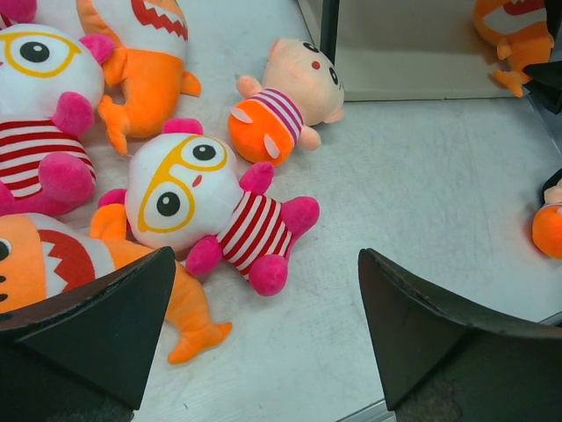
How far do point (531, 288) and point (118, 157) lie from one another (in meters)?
0.60

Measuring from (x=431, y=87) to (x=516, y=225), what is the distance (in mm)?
264

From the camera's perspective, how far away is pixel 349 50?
20.95 inches

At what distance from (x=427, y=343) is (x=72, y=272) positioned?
0.25 metres

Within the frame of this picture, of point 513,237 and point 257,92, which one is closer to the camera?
point 257,92

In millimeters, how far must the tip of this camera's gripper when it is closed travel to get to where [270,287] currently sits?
178

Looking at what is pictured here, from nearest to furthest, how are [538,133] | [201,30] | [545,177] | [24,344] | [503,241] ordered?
1. [24,344]
2. [201,30]
3. [503,241]
4. [545,177]
5. [538,133]

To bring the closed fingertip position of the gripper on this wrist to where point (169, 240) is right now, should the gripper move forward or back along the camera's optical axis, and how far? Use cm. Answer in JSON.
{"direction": "forward", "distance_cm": 16.8}

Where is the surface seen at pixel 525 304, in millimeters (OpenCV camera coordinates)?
(361, 131, 499)

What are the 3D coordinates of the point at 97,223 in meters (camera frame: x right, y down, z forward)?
(-0.159, 0.008, 0.302)

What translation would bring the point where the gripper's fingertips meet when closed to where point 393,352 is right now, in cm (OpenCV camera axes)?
(3.9, 2.4, -4.6)

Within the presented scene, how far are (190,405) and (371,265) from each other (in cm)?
27.4

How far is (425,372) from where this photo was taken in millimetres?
81

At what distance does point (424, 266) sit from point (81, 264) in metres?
0.40

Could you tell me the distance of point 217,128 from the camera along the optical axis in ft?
1.43

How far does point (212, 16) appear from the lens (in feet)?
1.64

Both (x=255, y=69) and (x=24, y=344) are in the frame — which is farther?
(x=255, y=69)

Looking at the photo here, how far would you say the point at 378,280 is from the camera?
119mm

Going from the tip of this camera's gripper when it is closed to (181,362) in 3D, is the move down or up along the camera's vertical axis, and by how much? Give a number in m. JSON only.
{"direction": "down", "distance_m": 0.115}

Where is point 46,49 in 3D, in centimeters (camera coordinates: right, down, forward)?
(-20.3, -14.4, 29.7)

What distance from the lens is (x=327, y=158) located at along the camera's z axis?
0.48 m

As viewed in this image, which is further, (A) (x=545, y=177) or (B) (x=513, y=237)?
(A) (x=545, y=177)

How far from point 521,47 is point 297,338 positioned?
0.66 m

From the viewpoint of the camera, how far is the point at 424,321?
0.08 metres

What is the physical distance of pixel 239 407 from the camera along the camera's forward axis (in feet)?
1.09

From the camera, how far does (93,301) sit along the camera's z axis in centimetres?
8.7

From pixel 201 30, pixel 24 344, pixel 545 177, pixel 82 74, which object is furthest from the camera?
pixel 545 177
